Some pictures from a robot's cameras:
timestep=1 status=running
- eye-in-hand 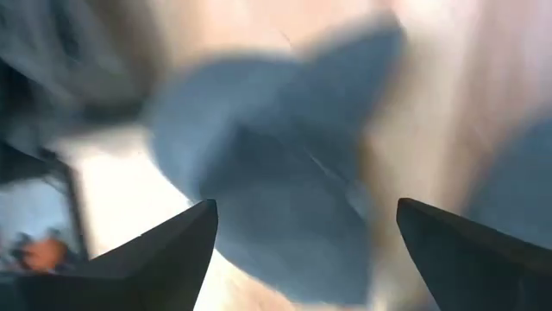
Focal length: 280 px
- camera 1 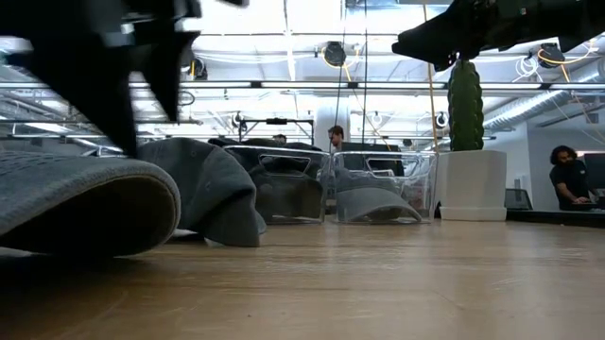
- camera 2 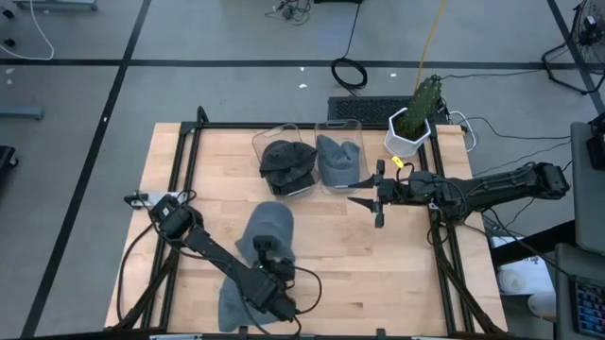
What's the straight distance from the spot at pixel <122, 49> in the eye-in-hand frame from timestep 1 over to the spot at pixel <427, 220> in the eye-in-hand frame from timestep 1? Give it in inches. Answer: Around 9.9 inches
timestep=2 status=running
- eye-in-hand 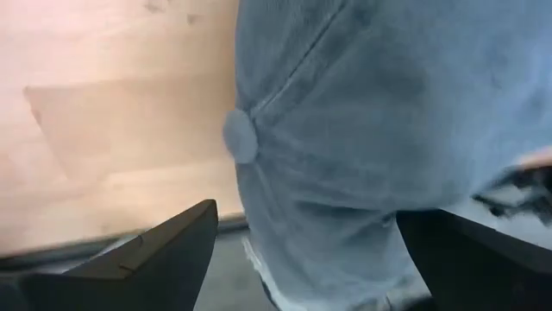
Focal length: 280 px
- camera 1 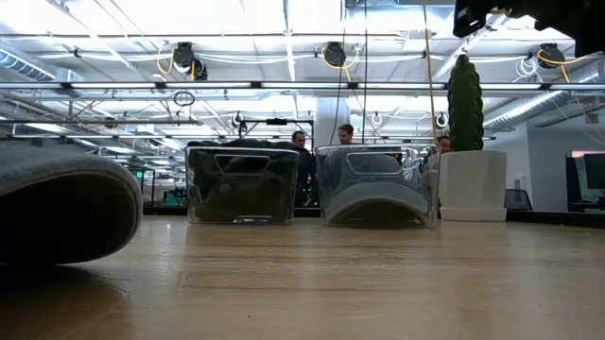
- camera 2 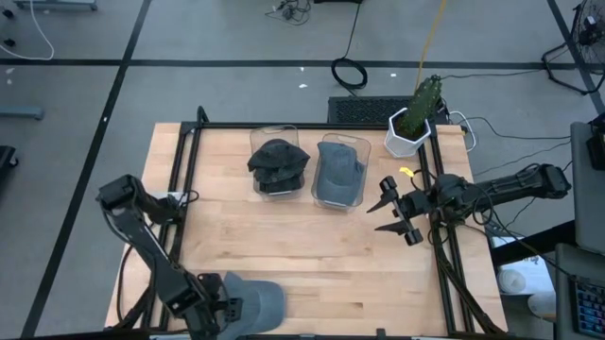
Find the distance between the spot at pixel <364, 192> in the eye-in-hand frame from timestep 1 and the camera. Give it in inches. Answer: Around 7.0 inches
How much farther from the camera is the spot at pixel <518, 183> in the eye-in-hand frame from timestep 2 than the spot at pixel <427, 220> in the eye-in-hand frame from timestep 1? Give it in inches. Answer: 5.8 inches
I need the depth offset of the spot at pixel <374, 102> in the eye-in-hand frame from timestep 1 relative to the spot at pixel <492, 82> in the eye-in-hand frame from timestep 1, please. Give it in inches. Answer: Around 1.3 inches
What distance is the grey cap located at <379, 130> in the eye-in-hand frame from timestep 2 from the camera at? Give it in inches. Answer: Around 3.2 inches
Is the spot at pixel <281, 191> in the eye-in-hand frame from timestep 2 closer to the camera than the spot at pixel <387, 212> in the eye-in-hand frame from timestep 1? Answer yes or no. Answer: Yes
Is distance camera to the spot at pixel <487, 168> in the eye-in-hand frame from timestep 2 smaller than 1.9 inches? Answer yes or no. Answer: No
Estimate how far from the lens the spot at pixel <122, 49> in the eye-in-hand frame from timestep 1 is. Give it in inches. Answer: Around 9.0 inches
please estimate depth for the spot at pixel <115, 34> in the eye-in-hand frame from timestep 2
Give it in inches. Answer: Around 4.5 inches
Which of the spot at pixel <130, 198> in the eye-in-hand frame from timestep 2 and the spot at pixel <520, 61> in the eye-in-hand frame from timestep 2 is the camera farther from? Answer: The spot at pixel <130, 198> in the eye-in-hand frame from timestep 2
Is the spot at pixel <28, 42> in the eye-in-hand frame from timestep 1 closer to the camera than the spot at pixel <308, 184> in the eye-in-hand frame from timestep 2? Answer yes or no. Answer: No
